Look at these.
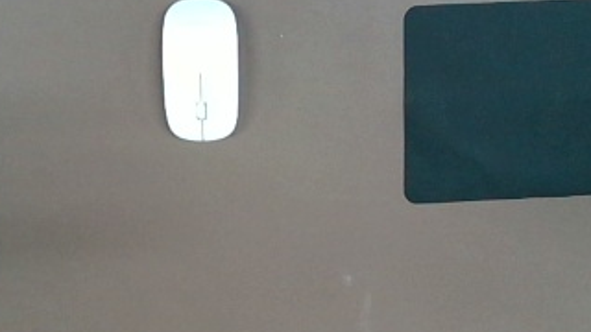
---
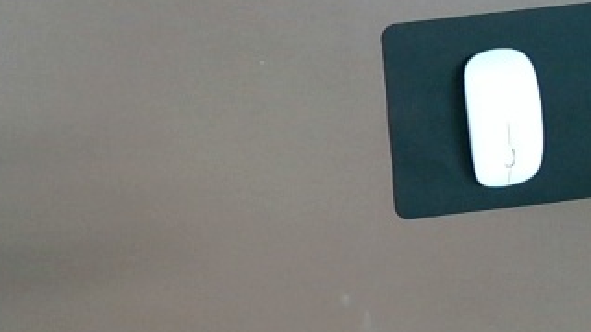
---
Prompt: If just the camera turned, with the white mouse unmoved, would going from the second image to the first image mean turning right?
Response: yes

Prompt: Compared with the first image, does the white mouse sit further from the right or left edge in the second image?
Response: left

